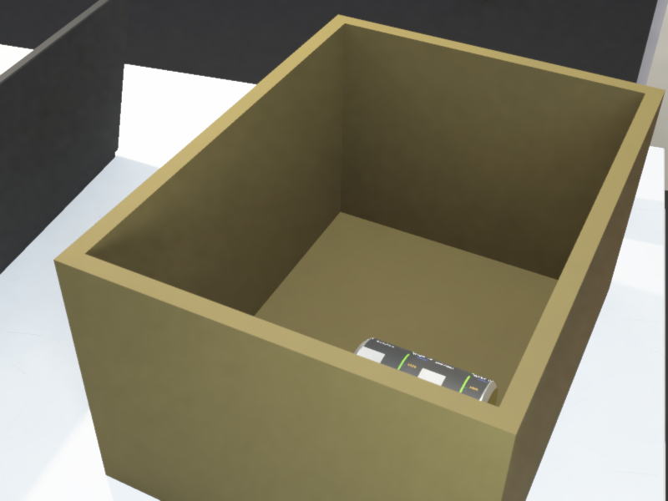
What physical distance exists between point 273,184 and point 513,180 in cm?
22.6

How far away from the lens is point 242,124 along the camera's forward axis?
2.306 feet

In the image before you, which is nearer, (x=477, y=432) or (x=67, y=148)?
(x=477, y=432)

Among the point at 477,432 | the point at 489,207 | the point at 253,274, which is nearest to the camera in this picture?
the point at 477,432

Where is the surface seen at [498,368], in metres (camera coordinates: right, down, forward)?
(0.144, 0.104, 0.789)

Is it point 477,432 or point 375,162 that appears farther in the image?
point 375,162

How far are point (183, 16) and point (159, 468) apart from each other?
2364 millimetres

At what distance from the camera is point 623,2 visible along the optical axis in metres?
2.939

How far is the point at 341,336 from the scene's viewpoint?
2.678 ft

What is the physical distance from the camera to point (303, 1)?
2914mm

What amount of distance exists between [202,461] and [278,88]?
0.308m

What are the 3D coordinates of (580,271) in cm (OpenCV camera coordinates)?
(15.4, 1.3, 55.8)

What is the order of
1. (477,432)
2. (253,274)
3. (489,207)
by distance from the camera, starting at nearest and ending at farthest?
(477,432) < (253,274) < (489,207)

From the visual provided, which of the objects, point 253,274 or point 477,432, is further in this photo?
point 253,274

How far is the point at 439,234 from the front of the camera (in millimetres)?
916

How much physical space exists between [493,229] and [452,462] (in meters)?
0.420

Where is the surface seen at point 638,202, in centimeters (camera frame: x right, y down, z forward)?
(33.5, -5.3, 98.7)

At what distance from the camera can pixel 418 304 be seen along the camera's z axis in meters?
0.851

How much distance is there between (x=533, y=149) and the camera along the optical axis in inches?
31.83

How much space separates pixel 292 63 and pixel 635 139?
0.286 metres

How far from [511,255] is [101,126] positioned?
1.495 feet

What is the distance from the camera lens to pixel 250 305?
0.821 meters

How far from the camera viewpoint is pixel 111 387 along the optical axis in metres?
0.617
